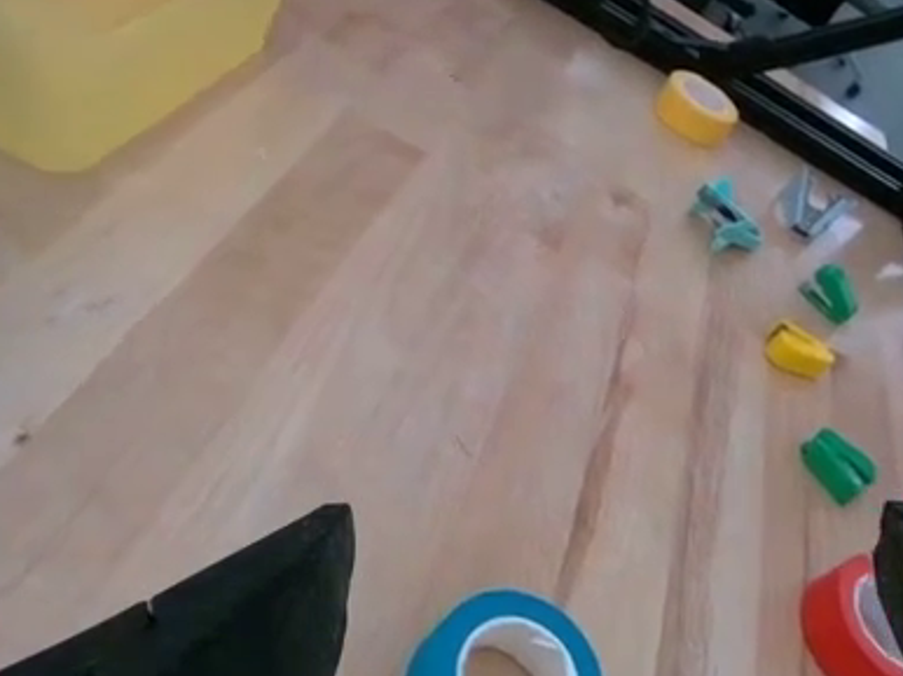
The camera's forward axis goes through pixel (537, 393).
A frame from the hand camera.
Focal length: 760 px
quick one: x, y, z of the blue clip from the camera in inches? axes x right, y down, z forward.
5.2, -4.2, 19.7

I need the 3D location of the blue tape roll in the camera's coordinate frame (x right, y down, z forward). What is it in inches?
-0.4, 2.9, 9.8

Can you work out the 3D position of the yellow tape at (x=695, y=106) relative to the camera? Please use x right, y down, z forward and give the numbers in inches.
4.7, -8.5, 22.2

